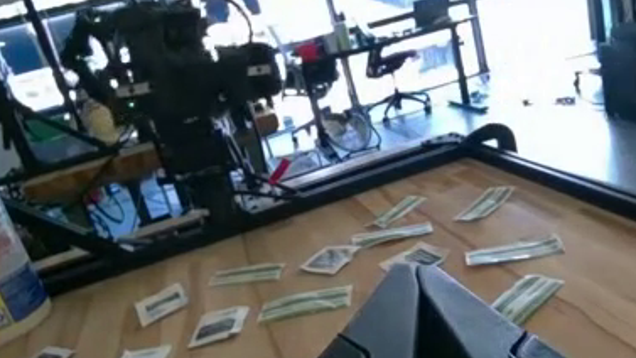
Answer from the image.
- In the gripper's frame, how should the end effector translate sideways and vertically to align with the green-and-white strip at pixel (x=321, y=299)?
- left 0.061 m, down 0.213 m
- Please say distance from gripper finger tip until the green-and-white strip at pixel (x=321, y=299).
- ~0.417 m
